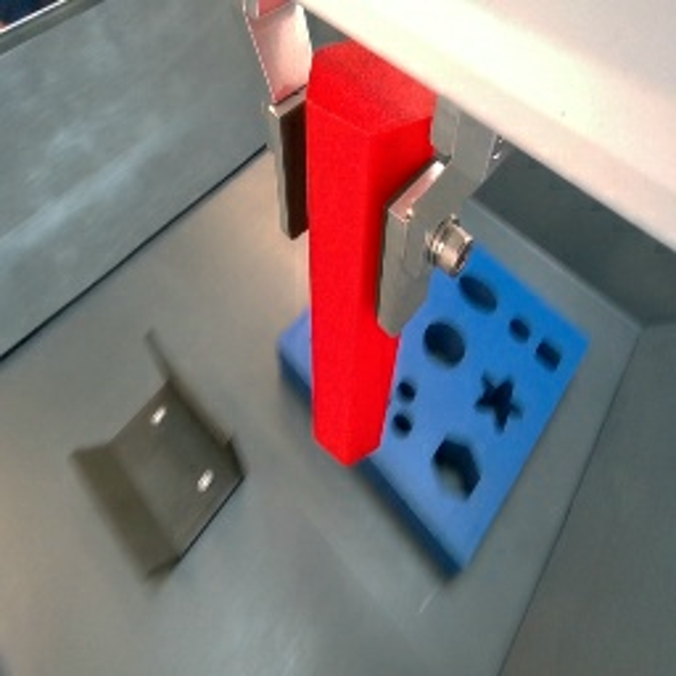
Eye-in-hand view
Could you check which is nearer to the camera, the spot at <608, 378> or the spot at <389, 265>? the spot at <389, 265>
What distance separates the spot at <608, 378> from the spot at <114, 336>? A rough figure will do. 22 inches
Let me know the depth of the spot at <273, 463>. A rough figure will do. 16 inches
What is the Euclidean distance between the spot at <273, 463> and the spot at <534, 289>? A rough figure will do. 14 inches
